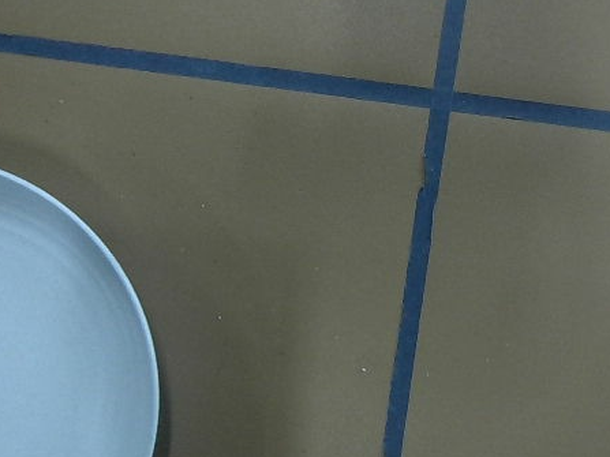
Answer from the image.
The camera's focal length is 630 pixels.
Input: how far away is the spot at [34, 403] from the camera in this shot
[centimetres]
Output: That's 33.5 cm.
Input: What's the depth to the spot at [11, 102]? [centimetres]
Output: 33.8 cm or so.
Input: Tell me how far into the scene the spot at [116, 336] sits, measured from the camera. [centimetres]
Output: The camera is 32.7 cm from the spot at [116, 336].
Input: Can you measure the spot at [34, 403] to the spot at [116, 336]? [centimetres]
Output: About 5.7 cm.
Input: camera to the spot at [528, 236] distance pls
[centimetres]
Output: About 31.5 cm from the camera.
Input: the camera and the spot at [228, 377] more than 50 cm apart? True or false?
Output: False.
